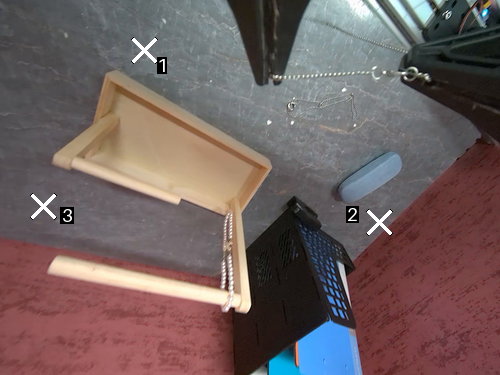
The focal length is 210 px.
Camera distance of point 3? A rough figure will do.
19 inches or so.
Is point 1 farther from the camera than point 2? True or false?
False.
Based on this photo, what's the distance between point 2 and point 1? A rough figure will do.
Around 27 inches.
